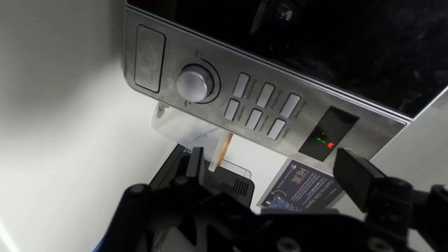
From where this photo was taken, how far away is the large door button?
22.8 centimetres
the round knob how wide
3.0 centimetres
I'm about to grab the lit display. How wide is it?
2.4 centimetres
